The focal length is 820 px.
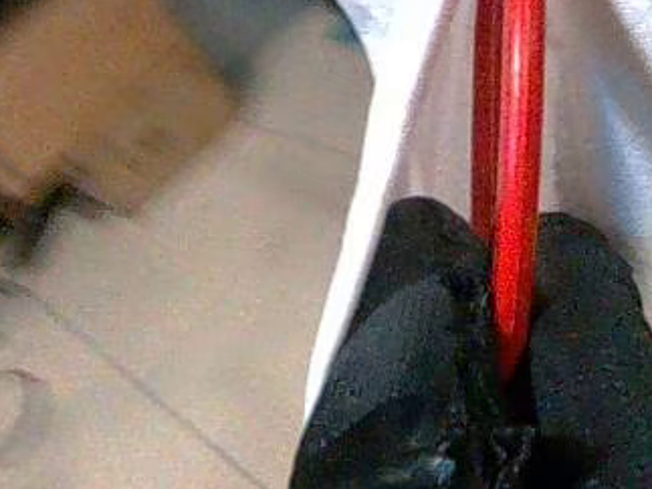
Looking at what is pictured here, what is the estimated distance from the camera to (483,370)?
0.062 m

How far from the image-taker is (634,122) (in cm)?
9.2

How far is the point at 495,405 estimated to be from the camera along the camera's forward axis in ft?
0.203

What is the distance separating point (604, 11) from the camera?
8.9 cm

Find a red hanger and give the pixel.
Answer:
(513,71)

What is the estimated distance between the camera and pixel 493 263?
72mm

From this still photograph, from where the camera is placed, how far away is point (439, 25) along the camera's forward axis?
0.283 feet

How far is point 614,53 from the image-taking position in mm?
90

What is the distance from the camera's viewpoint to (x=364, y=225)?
3.39 inches
